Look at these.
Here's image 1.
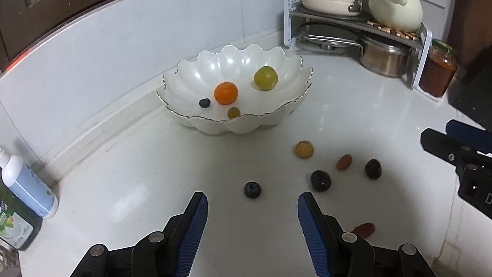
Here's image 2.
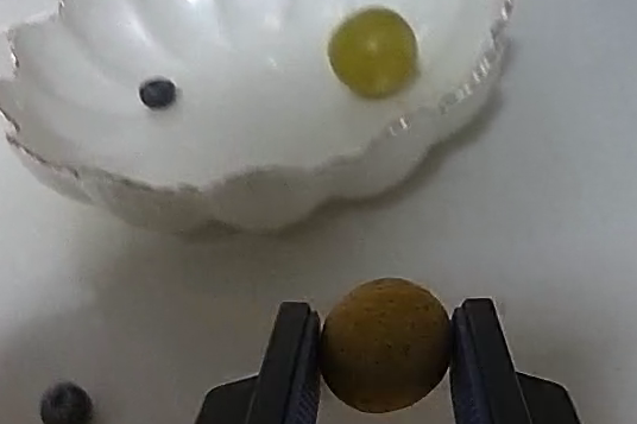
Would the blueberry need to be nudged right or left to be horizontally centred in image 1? left
